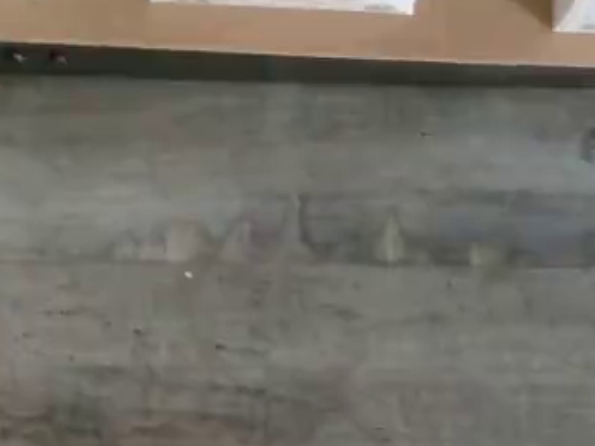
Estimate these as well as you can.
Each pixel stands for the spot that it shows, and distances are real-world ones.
Measure point (318,341) to point (21,168), straight line.
=> 17.7 cm
Could you estimate how far point (471,398) is from the camera?
=> 57.4 cm
Range to point (566,394)?
=> 57.3 cm
Give an estimate of the distance between point (471,398) and point (566,394).
=> 5.0 cm
For the log: distance between point (302,136) and point (400,309)?
=> 10.4 cm
Less than 41 cm between the lens and point (302,136)? True or false?
=> false
What is the depth value of point (318,341)?
=> 58.1 cm
Could you estimate how far point (21,168) is from the camera?
=> 59.6 cm
